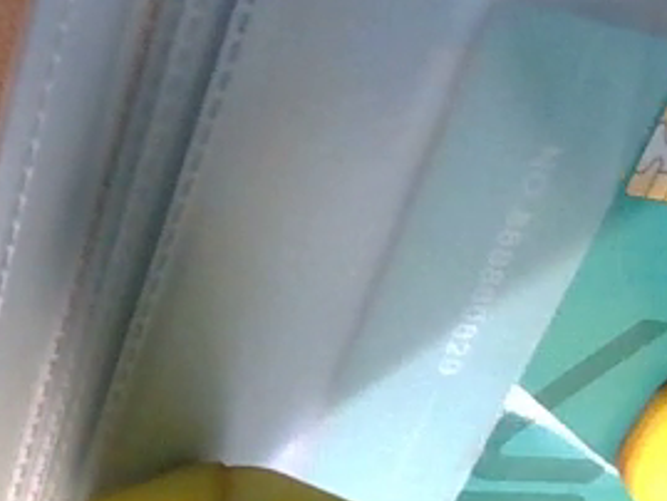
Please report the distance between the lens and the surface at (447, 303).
Close to 3.9 inches.
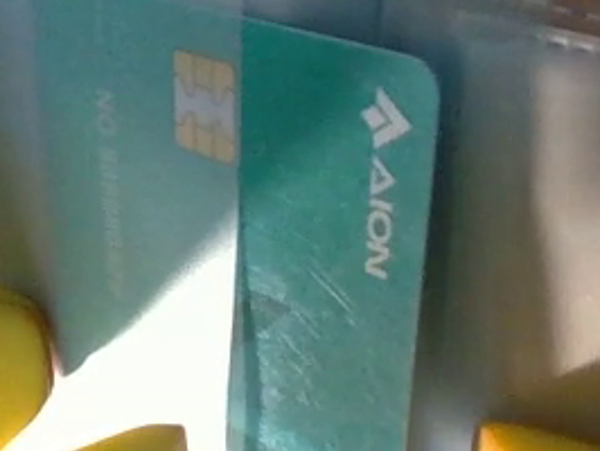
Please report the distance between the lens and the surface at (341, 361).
Close to 3.8 inches.
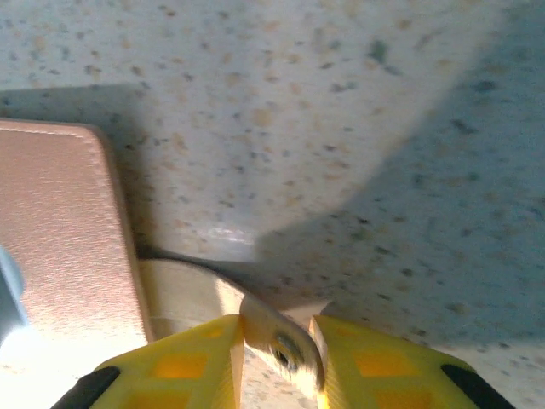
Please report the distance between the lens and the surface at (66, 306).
Close to 4.8 inches.
